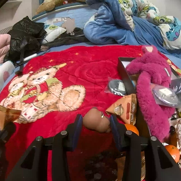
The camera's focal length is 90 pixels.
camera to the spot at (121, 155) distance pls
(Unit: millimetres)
around 92 millimetres
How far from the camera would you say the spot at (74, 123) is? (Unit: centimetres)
around 9.2 centimetres
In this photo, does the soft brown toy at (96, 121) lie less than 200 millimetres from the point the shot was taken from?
yes
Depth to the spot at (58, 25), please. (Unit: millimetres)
around 818 millimetres
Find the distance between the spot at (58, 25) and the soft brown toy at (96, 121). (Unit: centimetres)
around 120.6 centimetres
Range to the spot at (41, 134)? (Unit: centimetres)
around 12.5 centimetres
